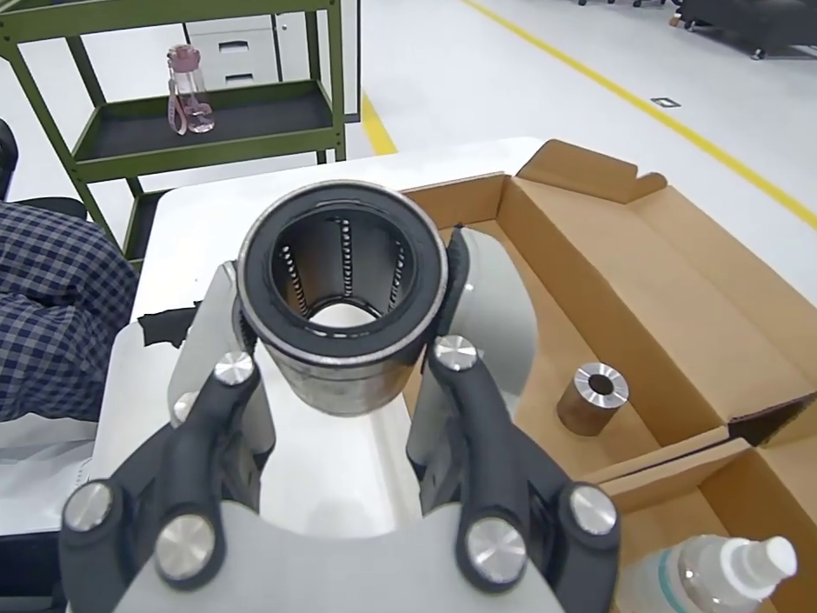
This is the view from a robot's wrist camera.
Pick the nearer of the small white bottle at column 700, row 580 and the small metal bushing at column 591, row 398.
The small white bottle sits closer.
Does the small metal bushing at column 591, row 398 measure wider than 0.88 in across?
Yep
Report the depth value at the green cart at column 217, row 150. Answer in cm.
Around 96.8 cm.
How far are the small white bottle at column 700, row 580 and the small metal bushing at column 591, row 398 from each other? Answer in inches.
Around 5.1 in.
